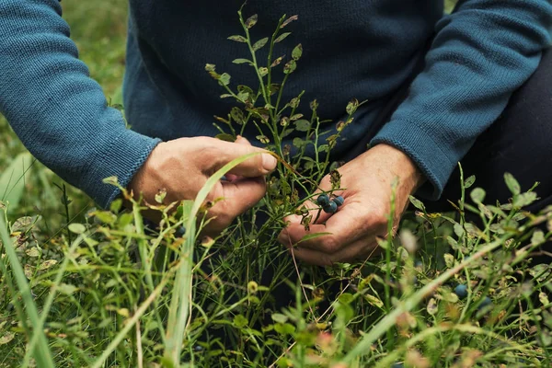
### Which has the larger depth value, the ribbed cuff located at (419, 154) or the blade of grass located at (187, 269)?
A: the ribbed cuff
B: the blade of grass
A

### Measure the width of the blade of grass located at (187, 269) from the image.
0.9 centimetres.

